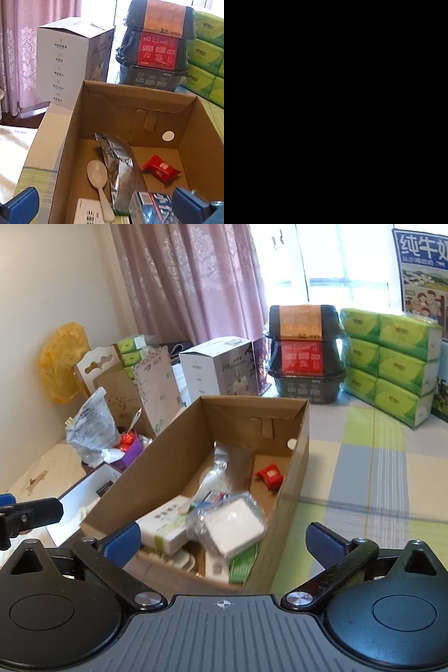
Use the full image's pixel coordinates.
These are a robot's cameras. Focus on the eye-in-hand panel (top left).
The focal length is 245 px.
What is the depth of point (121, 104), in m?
0.44
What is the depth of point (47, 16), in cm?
140.7
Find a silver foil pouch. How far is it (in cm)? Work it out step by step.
Pixel: (121, 172)
Edges: (108, 175), (139, 168)
Apparent size = √((139 - 108)² + (175 - 168)²) = 32 px
Physical size ≈ 4.9 cm
Depth = focal length × physical size / apparent size = 245 × 4.9 / 32 = 37.5 cm
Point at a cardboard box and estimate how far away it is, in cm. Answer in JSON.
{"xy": [213, 134], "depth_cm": 34.6}
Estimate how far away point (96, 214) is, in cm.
30.7
